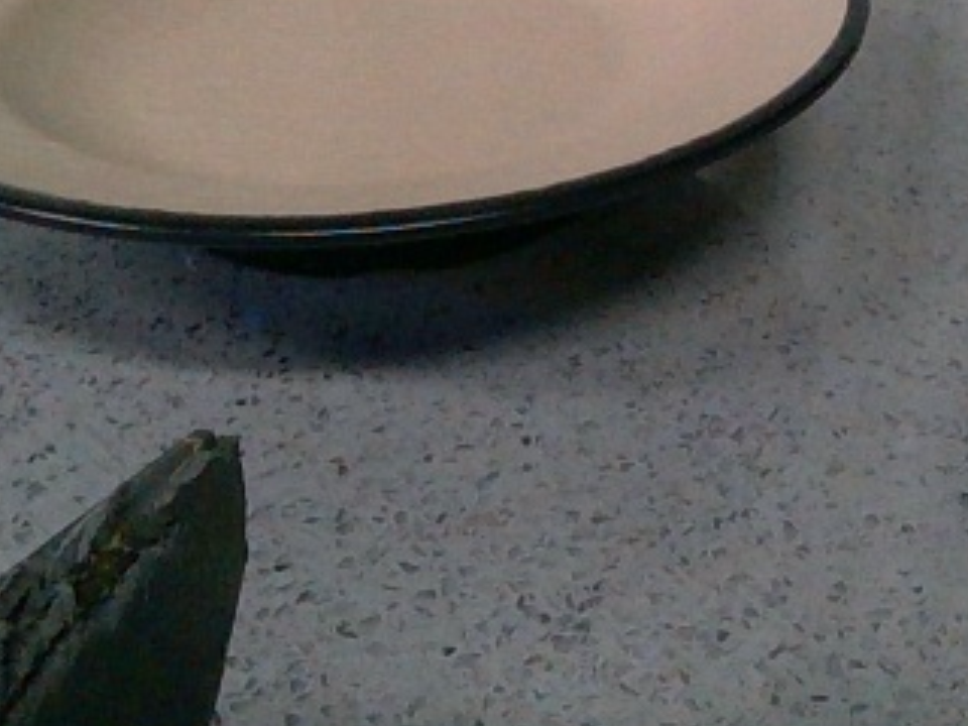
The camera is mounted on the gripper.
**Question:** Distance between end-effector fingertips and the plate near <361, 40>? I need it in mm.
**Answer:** 227

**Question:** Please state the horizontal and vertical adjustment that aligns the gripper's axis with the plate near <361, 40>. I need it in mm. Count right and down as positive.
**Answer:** -72, 49

